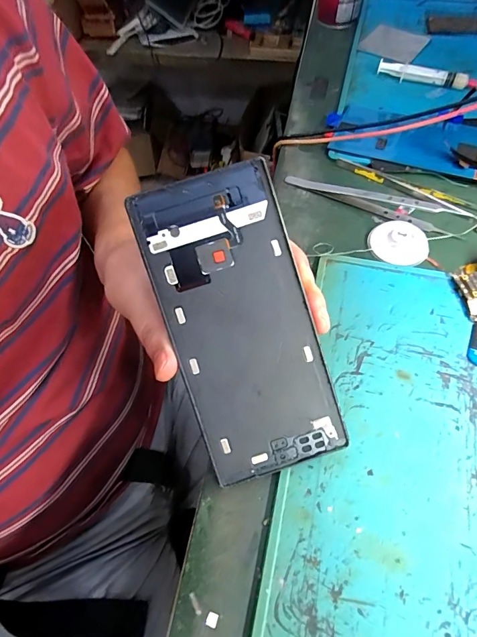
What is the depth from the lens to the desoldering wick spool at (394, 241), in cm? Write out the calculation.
Edges: (366, 243), (428, 243)
Real size parallel to the image plane ≈ 4.8 cm
Size in pixels = 428 - 366 = 62 px
Focal length ≈ 380 px
Distance from the camera = focal length * real size / size in pixels = 380 * 4.8 / 62 = 29.4 cm
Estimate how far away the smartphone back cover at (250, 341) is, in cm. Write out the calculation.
Edges: (196, 176), (288, 467)
Real size parallel to the image plane ≈ 16.4 cm
Size in pixels = sqrt((288 - 196)^2 + (467 - 176)^2) = 305 px
Distance from the camera = focal length * real size / size in pixels = 380 * 16.4 / 305 = 20.4 cm
